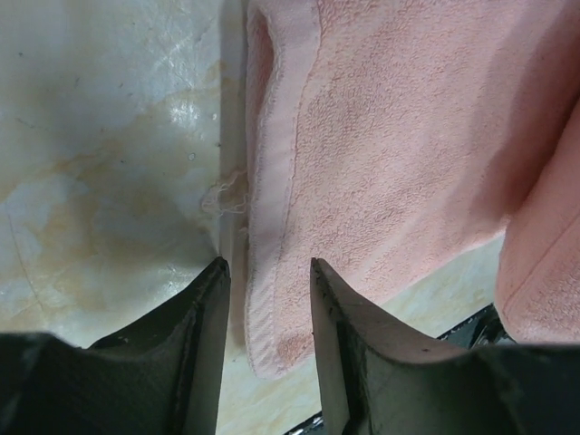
depth reading for the spot at 18,161 ... 9.0 centimeters.
greater camera distance (the spot at 32,95, the spot at 479,161) ... The spot at 479,161.
range to the spot at 186,253 ... 13.8 centimeters.
farther one between the spot at 180,225 and the spot at 140,43 ... The spot at 180,225.
the spot at 81,255 z distance from camera ... 11.3 centimeters.
